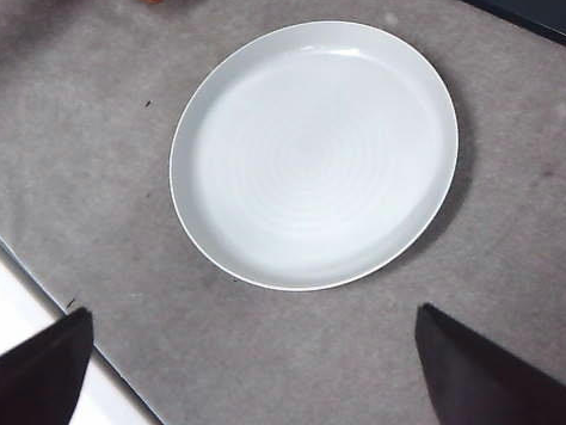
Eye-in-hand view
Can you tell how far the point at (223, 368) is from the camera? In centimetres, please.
33.1 cm
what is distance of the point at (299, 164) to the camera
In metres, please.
0.356 m
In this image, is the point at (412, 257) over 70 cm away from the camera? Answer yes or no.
no
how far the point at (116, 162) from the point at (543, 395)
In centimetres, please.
36.3 cm
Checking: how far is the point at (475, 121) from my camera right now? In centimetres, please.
33.6 cm
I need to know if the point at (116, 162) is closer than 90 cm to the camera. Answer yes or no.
yes
